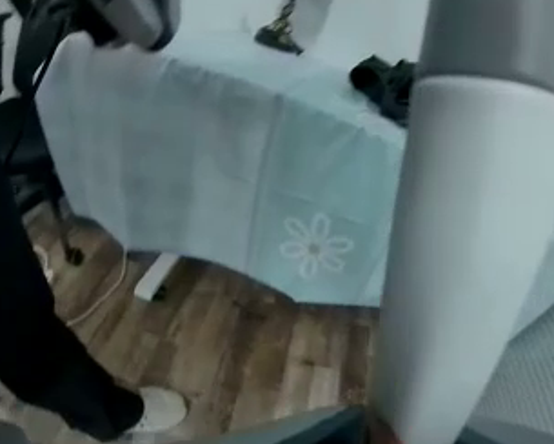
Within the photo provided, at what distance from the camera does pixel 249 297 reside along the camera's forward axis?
1.048 meters

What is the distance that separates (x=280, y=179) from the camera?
0.511 meters

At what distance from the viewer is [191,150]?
21.21 inches

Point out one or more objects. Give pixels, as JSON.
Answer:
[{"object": "white broom handle", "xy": [485, 201]}]

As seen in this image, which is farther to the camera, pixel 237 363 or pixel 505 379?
pixel 237 363

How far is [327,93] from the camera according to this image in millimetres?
520

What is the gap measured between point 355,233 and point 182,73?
1.341ft

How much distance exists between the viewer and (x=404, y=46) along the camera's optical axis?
75.3cm

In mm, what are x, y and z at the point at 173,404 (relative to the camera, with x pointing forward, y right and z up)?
(716, -329, -483)

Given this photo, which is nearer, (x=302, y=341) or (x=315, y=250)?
(x=315, y=250)

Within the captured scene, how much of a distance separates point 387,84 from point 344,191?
246 mm

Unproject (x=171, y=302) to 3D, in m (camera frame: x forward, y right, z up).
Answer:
(0.976, -0.373, -0.262)

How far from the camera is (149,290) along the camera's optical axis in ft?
3.194

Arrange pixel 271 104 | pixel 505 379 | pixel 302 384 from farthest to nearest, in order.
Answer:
pixel 302 384 → pixel 505 379 → pixel 271 104

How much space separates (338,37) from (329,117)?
23.33 inches

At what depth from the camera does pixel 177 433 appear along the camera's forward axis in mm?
655

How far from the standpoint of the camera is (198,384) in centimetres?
77.4

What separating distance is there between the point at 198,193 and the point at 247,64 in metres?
0.260
